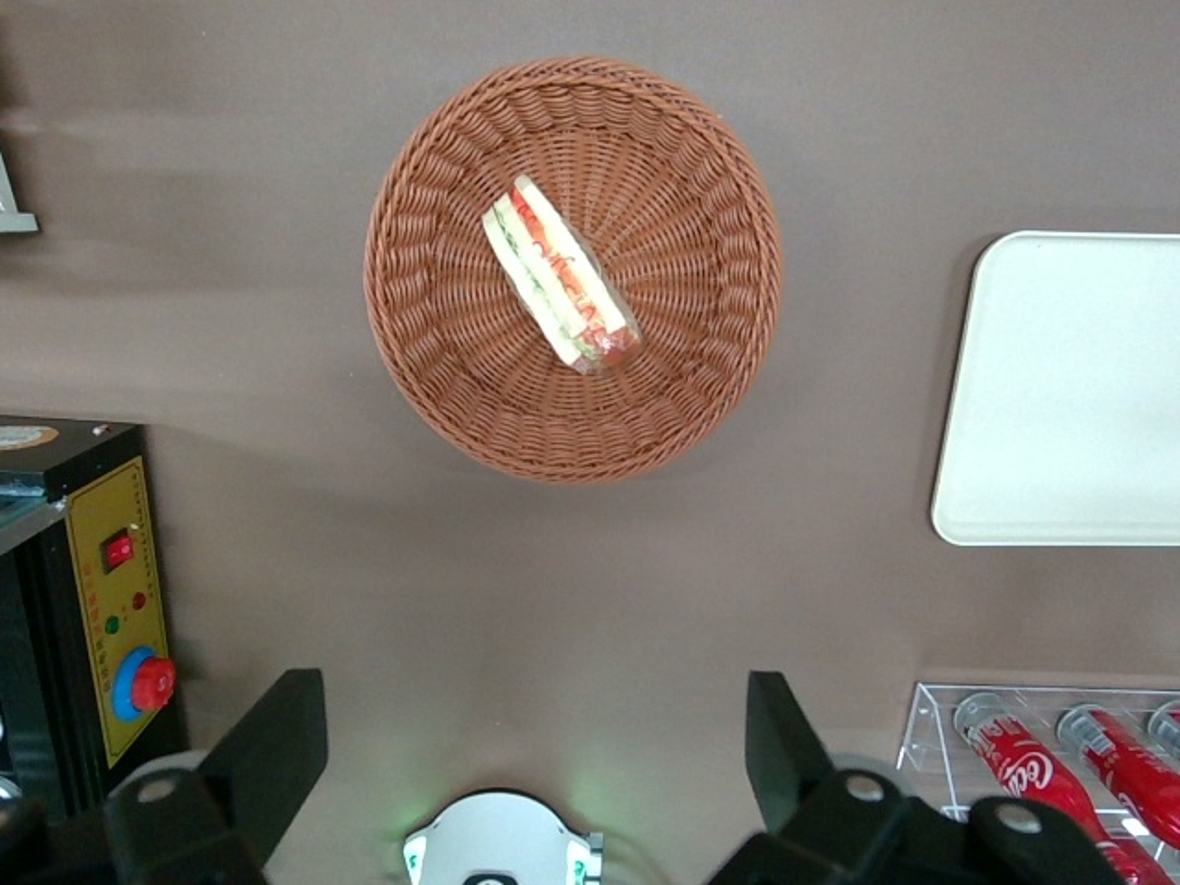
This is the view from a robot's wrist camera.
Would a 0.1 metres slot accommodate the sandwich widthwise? yes
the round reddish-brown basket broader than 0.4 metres no
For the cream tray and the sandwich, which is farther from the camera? the cream tray
